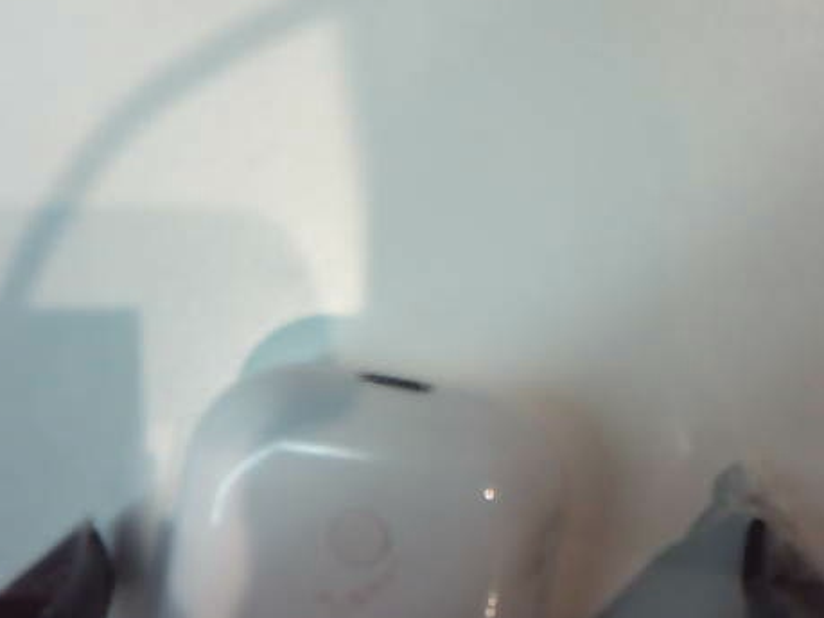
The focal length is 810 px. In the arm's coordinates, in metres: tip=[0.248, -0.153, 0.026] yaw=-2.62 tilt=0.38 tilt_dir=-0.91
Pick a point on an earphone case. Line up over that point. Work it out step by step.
Earphone case: pixel (365, 520)
Spot straight below the gripper: (423, 558)
Offset right in the image ~ -0.005 m
Offset up in the image ~ 0.010 m
Image right, in the arm's axes = (cos(yaw), sin(yaw)) = (cos(-2.62), sin(-2.62)) = (-0.867, -0.498)
Image up, in the arm's axes = (-sin(yaw), cos(yaw)) = (0.498, -0.867)
Move = offset right * image right + offset up * image up = -0.005 * (-0.867, -0.498) + 0.010 * (0.498, -0.867) = (0.009, -0.006) m
Goal = tip + move = (0.248, -0.153) + (0.009, -0.006) = (0.257, -0.159) m
Length of the move = sqrt(0.009**2 + (-0.006)**2) = 0.011 m
Lined up before moving (within 0.02 m)? 0.011 < 0.02, so yes
